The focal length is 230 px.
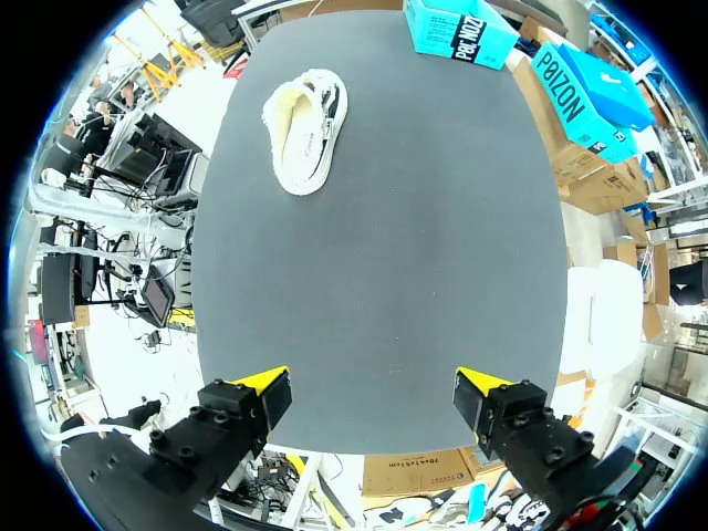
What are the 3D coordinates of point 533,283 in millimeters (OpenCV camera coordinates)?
(279, 3, 323)

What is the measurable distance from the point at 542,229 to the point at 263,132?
0.540 m

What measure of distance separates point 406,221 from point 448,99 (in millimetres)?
288

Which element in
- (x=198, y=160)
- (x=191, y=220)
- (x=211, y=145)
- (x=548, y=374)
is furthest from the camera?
(x=211, y=145)

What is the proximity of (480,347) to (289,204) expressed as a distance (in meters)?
0.372

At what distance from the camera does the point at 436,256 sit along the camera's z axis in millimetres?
326

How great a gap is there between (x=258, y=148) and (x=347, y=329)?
1.152ft

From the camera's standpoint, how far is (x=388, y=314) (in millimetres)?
326

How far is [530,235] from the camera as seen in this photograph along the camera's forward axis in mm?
324

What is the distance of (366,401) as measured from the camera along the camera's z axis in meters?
0.324

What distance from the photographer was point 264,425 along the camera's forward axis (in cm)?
7.2

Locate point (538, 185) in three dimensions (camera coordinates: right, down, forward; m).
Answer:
(0.320, -0.183, 0.325)

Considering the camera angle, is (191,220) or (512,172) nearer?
(512,172)

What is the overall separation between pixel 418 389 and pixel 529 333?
212mm

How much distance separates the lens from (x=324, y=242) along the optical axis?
0.329 m

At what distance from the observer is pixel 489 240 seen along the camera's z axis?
1.066ft

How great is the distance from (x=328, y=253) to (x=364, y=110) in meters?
0.270

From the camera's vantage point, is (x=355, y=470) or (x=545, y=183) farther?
(x=355, y=470)

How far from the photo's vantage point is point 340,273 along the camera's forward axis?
328 millimetres

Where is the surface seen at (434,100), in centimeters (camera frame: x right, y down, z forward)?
(12.4, -34.7, 32.9)

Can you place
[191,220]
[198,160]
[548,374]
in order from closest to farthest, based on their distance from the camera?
1. [548,374]
2. [198,160]
3. [191,220]

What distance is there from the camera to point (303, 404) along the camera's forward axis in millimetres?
325

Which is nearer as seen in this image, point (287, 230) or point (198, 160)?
point (287, 230)
